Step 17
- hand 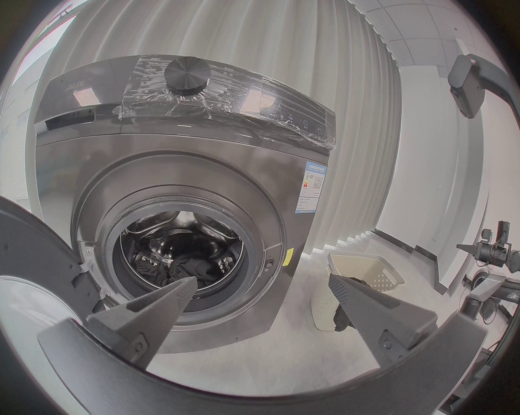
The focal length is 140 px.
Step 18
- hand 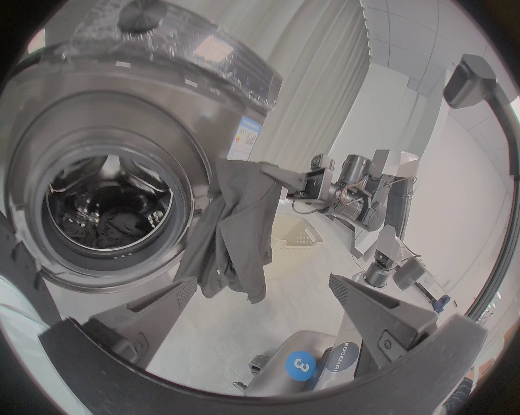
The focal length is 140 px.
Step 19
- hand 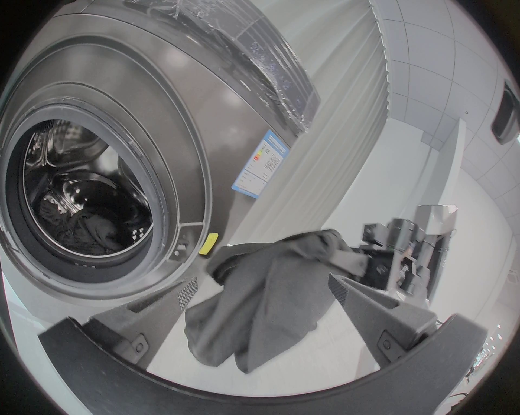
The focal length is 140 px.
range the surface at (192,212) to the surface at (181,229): 40 mm
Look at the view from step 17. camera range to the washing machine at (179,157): 171 mm
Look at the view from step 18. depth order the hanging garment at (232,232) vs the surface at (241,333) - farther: the surface at (241,333)
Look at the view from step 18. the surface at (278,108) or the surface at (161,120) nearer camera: the surface at (161,120)
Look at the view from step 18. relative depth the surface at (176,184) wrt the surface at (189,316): -211 mm
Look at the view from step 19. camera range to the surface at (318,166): 1112 mm
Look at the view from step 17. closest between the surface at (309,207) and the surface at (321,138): the surface at (321,138)
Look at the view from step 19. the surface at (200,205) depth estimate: 208 mm
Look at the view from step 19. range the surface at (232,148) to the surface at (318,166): 1107 mm
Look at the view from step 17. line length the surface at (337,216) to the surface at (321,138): 1141 mm
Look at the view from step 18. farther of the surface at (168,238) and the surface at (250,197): the surface at (168,238)
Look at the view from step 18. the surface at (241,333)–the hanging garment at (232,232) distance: 589 mm
